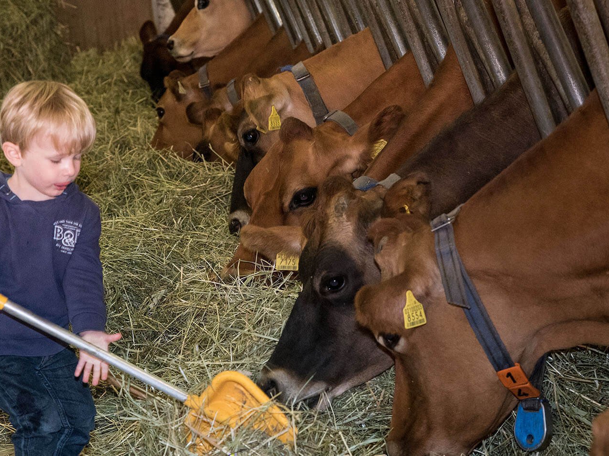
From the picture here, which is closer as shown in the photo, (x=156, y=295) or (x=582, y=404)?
(x=582, y=404)

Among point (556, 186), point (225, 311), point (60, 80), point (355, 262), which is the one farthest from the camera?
point (60, 80)

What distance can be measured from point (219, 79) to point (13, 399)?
512 centimetres

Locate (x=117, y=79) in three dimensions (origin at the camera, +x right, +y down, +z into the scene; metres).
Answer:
(-2.07, -1.64, 8.62)

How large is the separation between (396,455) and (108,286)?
84.8 inches

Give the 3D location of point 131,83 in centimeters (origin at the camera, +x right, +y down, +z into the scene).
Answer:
(-192, -160, 865)

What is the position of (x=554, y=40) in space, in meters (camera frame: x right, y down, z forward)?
(1.04, -0.78, 3.30)

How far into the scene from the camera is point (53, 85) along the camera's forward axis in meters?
2.71

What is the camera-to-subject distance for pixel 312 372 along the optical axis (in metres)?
3.10

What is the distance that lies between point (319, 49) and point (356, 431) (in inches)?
157

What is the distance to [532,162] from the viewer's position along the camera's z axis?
8.62ft

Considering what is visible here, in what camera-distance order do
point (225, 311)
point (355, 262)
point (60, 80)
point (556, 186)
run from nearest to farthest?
1. point (556, 186)
2. point (355, 262)
3. point (225, 311)
4. point (60, 80)

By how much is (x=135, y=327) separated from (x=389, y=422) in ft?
5.11

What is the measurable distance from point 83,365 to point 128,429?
27.3 inches

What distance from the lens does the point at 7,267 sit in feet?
8.98

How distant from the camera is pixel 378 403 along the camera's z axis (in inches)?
126

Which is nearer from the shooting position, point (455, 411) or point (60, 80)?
point (455, 411)

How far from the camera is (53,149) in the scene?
2620 mm

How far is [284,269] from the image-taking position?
367cm

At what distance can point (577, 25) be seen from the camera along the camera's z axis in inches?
112

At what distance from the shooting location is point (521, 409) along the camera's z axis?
286 cm

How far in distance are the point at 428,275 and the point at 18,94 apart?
59.9 inches

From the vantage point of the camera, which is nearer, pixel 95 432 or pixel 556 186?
pixel 556 186
